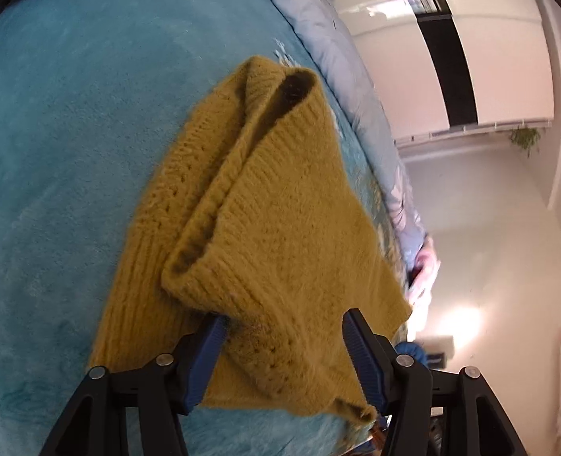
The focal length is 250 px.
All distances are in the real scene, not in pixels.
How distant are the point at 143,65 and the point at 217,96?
0.061 metres

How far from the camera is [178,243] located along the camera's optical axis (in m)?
0.105

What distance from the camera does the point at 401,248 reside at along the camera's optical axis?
875mm

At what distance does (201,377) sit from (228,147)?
128mm

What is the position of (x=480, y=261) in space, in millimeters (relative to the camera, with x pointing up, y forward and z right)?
(-295, 1859, 2062)

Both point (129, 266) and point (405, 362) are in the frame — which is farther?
point (129, 266)

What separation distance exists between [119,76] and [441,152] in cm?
403.0

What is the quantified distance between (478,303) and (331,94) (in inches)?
91.16

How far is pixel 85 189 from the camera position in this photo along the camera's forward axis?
84mm

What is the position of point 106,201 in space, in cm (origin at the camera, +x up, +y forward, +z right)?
(1.4, 9.4, -8.2)

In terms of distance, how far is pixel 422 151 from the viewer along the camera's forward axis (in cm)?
317.9

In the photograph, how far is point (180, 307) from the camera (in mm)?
105

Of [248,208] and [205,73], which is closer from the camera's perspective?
[248,208]

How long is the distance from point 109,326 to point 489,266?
2.776 m

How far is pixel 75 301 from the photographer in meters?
0.072

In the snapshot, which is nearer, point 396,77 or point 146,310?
point 146,310

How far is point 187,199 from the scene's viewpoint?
117mm

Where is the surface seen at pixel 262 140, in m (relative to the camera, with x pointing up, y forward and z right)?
(0.056, 0.149, -0.012)

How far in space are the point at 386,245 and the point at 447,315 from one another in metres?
1.882

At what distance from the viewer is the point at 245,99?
0.546ft

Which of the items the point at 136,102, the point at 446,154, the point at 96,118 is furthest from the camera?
the point at 446,154

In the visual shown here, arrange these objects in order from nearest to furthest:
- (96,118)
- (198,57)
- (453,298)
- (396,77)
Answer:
(96,118) → (198,57) → (396,77) → (453,298)

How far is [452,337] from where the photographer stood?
1.627 meters
